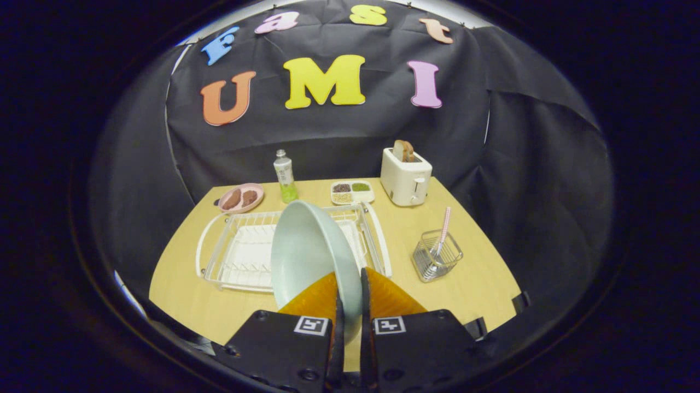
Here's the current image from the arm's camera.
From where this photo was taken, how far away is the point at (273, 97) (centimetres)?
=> Approximately 56.5 cm.
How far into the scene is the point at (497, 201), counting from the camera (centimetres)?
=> The point at (497, 201) sits about 74.1 cm away.
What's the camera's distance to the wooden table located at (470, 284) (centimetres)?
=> Its depth is about 32.6 cm.
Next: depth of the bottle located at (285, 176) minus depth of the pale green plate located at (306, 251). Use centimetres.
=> The bottle located at (285, 176) is farther by 34.3 cm.
